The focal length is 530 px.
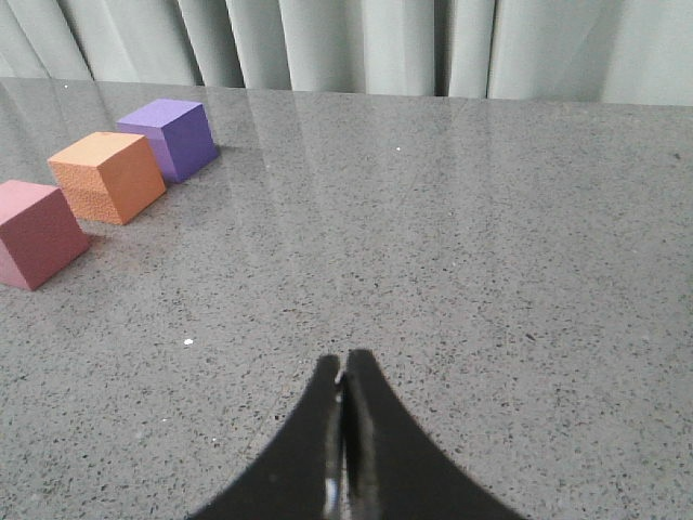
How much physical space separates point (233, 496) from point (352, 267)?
32.3cm

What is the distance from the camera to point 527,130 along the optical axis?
1.737 ft

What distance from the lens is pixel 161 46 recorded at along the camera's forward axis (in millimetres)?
765

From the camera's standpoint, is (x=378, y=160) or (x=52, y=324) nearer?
(x=52, y=324)

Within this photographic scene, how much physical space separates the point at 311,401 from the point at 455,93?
58.5 centimetres

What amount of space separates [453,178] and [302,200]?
135 millimetres

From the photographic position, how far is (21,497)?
0.270 meters

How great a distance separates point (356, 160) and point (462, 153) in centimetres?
10.2

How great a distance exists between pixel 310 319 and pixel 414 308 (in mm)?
68

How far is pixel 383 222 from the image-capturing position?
0.430 meters

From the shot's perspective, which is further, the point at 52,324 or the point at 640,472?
the point at 52,324

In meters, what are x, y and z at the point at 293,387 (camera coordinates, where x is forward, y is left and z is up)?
(0.306, 0.028, -0.080)

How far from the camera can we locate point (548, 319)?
32.5 cm

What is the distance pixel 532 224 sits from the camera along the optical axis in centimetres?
40.4

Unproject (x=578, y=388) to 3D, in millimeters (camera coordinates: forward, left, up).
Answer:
(283, -124, -74)

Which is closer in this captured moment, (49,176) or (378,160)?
(378,160)

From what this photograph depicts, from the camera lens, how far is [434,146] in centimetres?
52.6

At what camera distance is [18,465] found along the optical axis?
28.6cm

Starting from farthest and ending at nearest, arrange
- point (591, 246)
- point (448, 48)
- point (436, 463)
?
point (448, 48)
point (591, 246)
point (436, 463)

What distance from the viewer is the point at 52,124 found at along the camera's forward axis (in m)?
0.701

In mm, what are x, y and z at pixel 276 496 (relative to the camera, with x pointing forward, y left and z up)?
(66, 8, -31)

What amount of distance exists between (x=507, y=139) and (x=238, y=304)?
0.312 meters

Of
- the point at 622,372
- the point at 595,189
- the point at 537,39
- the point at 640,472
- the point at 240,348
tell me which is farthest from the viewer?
the point at 537,39
